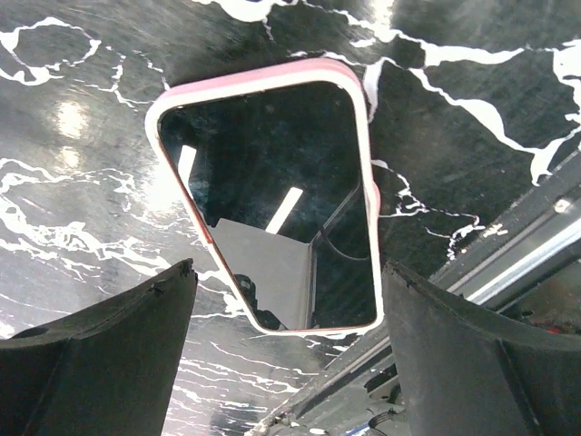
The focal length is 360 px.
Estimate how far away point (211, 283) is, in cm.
20.2
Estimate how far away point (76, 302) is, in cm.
22.5
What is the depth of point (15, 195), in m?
0.164
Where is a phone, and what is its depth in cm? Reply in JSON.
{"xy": [263, 149], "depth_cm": 12.7}
